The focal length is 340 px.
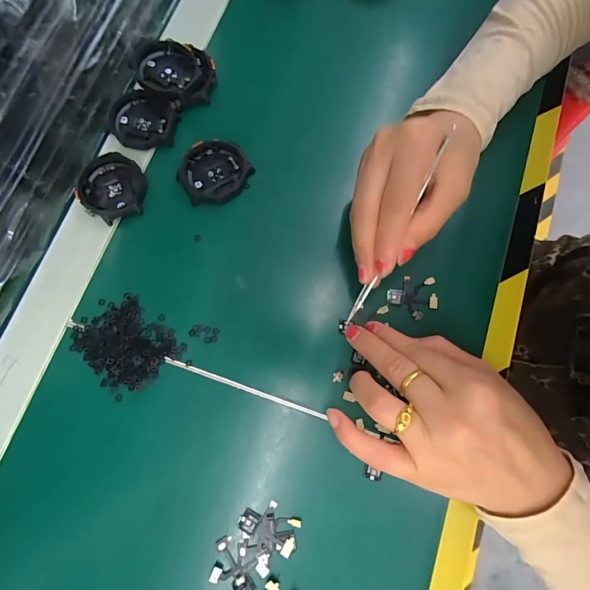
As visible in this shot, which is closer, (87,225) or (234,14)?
(87,225)

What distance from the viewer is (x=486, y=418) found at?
0.169 metres

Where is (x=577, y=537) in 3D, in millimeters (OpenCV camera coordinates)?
(146, 125, 175)

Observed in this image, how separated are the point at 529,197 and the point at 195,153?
0.260 m

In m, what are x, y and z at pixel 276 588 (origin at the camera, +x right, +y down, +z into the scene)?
(-0.011, 0.173, 0.200)

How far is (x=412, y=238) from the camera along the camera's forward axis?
202mm

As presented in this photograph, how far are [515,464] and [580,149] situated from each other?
4.884 ft

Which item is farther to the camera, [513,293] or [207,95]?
[207,95]

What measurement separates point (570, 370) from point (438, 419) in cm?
24.6

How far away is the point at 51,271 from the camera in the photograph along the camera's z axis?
0.795 feet

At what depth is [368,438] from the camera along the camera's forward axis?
181 millimetres

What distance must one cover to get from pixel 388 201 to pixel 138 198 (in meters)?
0.184

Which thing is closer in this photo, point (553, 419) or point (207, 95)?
point (207, 95)

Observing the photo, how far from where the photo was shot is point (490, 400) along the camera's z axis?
0.559 ft

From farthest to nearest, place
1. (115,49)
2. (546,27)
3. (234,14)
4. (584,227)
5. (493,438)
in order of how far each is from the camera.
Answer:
1. (584,227)
2. (234,14)
3. (115,49)
4. (546,27)
5. (493,438)

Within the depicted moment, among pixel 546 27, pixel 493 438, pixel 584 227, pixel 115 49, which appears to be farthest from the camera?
pixel 584 227

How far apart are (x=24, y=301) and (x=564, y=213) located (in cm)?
140.2

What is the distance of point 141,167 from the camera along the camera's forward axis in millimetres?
262

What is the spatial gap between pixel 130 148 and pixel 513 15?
0.963 ft

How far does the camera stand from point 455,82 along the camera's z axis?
0.237 metres

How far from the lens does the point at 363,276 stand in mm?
215

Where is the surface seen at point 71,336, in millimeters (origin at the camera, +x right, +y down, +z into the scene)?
(-157, 29, 237)

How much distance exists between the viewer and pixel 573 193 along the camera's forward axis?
1102 mm
